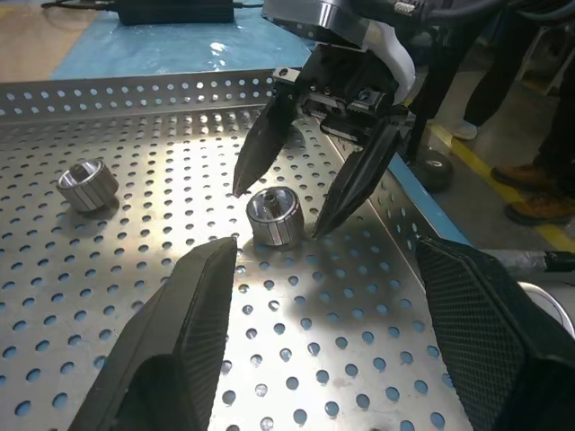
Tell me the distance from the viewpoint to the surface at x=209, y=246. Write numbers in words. nine centimetres
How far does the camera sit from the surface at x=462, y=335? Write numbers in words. eight centimetres
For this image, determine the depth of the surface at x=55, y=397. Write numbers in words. sixteen centimetres
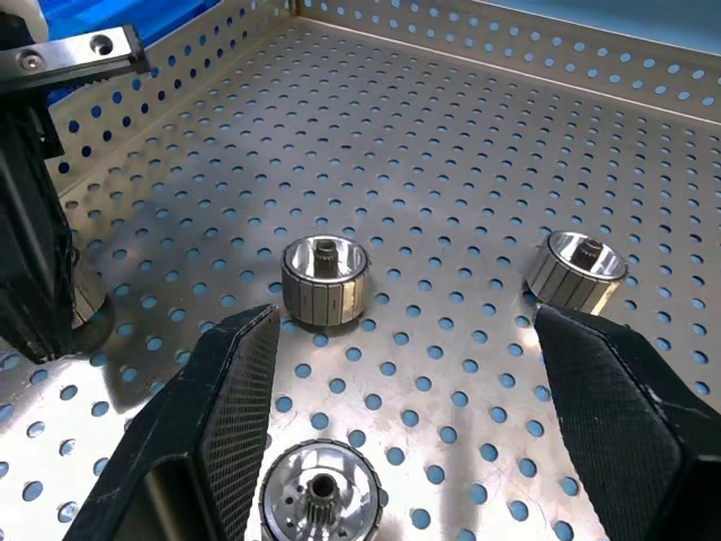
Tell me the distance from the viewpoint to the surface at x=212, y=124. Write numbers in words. twenty-seven centimetres
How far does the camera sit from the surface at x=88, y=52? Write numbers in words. twelve centimetres
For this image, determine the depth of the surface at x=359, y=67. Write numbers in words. thirty-three centimetres
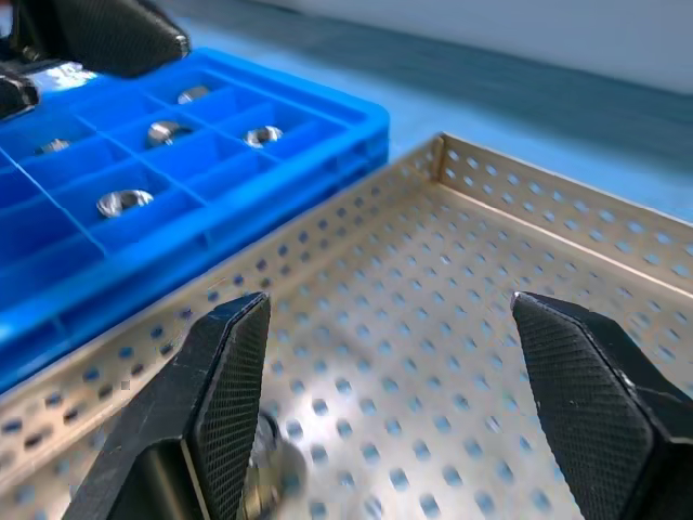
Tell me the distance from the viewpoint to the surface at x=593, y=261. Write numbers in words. twenty-six centimetres
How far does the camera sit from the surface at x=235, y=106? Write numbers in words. thirty-six centimetres
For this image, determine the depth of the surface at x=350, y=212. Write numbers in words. twenty-six centimetres
